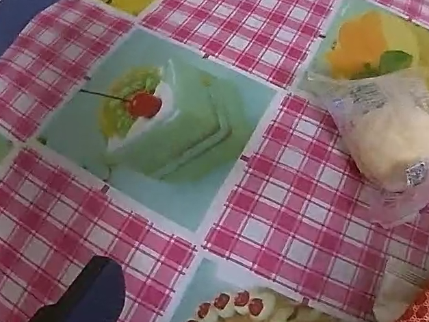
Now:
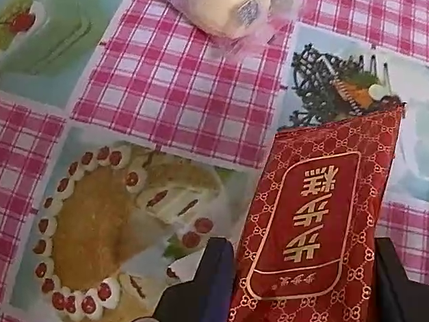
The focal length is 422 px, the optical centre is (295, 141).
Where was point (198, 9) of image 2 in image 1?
[362, 147]
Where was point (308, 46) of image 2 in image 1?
out of view
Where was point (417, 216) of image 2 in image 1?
out of view
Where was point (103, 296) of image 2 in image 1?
out of view
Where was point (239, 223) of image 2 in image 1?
out of view
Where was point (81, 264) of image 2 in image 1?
out of view
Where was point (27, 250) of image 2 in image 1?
out of view
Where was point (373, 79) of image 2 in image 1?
out of view
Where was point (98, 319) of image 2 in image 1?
out of view
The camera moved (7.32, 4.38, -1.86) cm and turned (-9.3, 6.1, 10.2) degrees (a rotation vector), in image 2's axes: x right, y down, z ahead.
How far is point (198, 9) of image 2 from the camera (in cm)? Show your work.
Match in image 1: (362, 147)
Lens distortion: too large to triangulate
Estimated depth ≈ 24.9 cm
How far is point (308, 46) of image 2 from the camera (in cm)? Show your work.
Match in image 1: out of view, so can't triangulate
Estimated depth ≈ 28.9 cm
